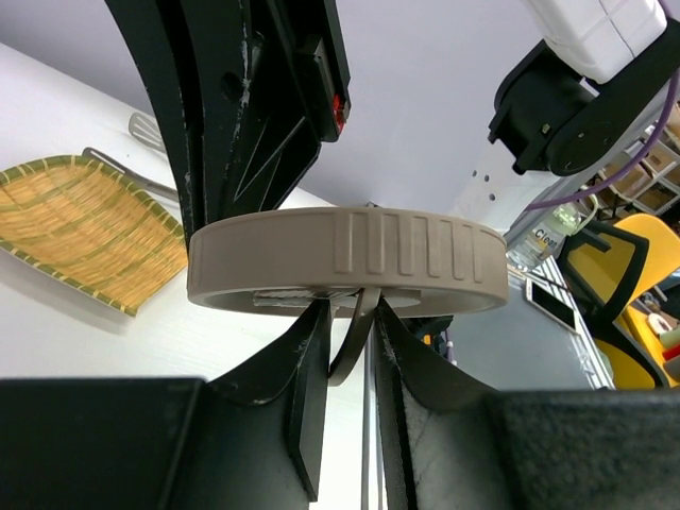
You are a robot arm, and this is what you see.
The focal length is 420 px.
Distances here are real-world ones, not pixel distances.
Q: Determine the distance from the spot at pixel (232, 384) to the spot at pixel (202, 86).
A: It comes to 104 mm.
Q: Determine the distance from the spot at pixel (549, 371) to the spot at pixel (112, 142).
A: It comes to 840 mm.
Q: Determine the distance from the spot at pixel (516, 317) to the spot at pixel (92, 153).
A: It comes to 791 mm.
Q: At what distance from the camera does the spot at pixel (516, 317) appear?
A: 851 mm or so.
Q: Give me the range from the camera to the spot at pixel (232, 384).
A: Looks like 73 mm.
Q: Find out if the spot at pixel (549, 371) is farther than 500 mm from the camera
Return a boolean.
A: True
